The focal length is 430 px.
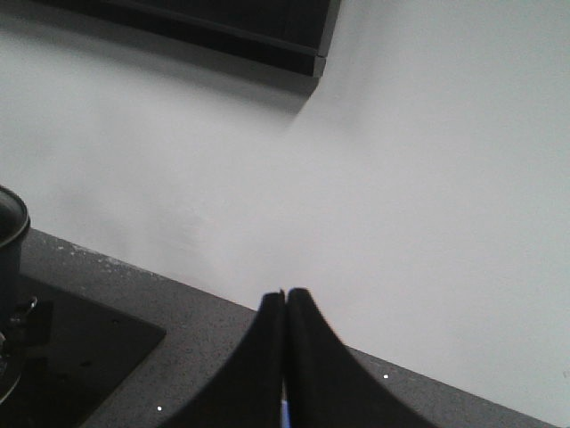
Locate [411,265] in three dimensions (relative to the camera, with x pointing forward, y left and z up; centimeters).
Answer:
(48.8, -13.8, -6.7)

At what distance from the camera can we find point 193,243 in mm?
553

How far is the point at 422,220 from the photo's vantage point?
47.0 cm

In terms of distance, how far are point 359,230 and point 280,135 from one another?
139mm

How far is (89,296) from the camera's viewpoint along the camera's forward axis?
0.51 metres

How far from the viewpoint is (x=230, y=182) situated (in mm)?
515

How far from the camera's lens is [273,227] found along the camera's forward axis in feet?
1.70

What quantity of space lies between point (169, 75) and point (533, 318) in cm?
48.0

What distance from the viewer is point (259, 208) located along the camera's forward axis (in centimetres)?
51.6

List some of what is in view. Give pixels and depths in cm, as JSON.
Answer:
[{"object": "pot", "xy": [10, 259], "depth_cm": 32.2}]

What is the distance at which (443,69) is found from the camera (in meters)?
0.43

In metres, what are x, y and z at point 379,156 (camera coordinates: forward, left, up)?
(0.464, -0.097, 0.051)

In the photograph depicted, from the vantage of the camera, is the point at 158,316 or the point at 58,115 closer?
the point at 158,316

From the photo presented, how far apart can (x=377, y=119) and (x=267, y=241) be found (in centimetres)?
19.1

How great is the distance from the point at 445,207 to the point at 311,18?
23.3 cm

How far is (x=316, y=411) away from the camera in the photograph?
63mm

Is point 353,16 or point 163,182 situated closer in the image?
point 353,16
